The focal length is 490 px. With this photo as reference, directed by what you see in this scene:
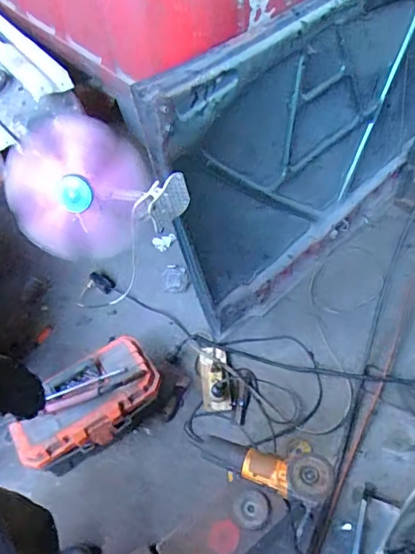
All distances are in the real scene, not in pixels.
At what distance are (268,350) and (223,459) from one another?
53.5 centimetres

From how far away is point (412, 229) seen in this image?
67.88 inches

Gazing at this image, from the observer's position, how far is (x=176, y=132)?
41.53 inches

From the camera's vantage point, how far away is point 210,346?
1.555 metres

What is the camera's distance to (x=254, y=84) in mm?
1211

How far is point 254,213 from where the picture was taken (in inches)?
55.88

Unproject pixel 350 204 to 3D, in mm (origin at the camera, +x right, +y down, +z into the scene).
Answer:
(538, -271, 1797)

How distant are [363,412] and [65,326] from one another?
993mm

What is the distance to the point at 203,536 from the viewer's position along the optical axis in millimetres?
1084

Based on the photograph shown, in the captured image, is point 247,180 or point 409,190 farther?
point 409,190

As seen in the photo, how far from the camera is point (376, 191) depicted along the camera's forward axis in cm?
185.5

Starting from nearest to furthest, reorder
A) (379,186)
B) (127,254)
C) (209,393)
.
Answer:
(209,393), (127,254), (379,186)

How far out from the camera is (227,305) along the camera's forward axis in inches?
62.22

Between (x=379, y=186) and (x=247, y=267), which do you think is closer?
(x=247, y=267)

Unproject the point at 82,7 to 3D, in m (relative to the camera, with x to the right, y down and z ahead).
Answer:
(-0.347, -0.748, 1.308)

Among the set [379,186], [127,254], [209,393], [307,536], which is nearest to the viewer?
[307,536]

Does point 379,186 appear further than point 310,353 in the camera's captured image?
Yes

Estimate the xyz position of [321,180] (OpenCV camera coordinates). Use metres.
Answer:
(0.388, -0.331, 1.630)

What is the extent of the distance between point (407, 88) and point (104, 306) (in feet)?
4.473

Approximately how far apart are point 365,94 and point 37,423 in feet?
4.447

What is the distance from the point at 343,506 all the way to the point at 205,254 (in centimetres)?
77.9

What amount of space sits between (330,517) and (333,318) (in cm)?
60.6

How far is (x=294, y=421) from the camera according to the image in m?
1.444
